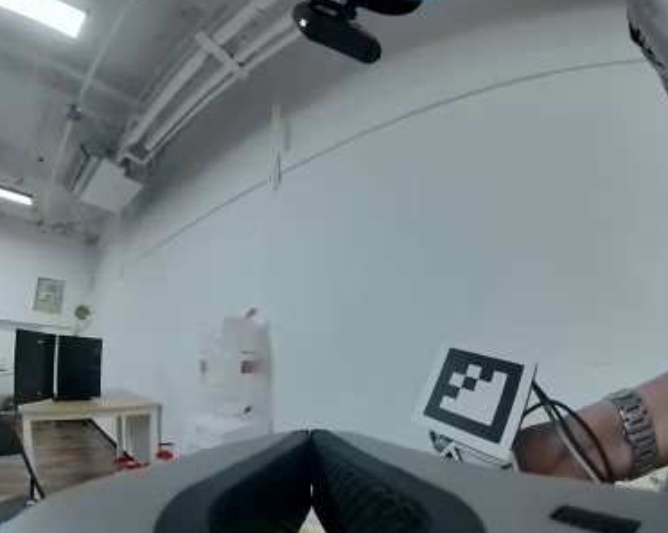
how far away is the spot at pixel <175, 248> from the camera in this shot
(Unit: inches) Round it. ~78 in
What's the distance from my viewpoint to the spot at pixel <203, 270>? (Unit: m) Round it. ~1.69 m
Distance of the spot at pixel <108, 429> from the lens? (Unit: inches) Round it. ~92 in
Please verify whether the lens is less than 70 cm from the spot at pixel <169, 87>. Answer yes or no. No
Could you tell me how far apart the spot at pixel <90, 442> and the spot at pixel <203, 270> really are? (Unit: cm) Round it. ~288 cm
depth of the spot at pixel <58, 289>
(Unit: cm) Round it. ~310 cm
